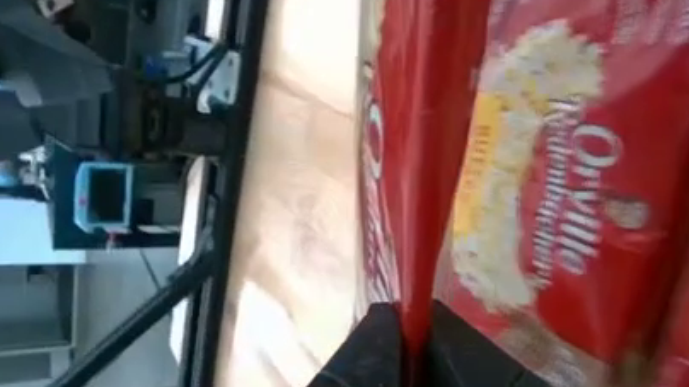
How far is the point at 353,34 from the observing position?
15.81 inches

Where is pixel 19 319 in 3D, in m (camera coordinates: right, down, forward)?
(-2.919, 1.134, 4.856)

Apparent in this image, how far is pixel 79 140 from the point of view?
483mm

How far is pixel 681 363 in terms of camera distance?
16.2 centimetres

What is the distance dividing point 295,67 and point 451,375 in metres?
0.433

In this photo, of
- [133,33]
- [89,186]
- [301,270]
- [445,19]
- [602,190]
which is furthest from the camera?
[133,33]

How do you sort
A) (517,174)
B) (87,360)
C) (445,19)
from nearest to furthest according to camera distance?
1. (445,19)
2. (517,174)
3. (87,360)

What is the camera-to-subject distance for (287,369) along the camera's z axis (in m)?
0.477

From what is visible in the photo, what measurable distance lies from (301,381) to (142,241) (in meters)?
2.493

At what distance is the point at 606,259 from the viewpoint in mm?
188

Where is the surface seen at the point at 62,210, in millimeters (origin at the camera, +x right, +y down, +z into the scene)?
(-1271, 78, 2475)

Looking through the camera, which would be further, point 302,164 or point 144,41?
point 144,41

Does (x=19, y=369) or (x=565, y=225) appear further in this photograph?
(x=19, y=369)

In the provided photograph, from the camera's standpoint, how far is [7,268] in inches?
189.43

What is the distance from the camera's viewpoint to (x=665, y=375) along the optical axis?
0.167 metres

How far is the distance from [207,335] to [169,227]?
2297 mm

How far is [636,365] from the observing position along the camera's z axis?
0.180m

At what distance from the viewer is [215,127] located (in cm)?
55.5

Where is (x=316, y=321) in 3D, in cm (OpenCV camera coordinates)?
(-2.2, 10.2, 43.5)

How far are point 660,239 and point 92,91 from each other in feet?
0.740

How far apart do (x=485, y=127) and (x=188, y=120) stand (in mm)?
374

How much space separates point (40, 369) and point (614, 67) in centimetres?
579.7

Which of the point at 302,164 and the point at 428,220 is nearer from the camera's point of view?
the point at 428,220
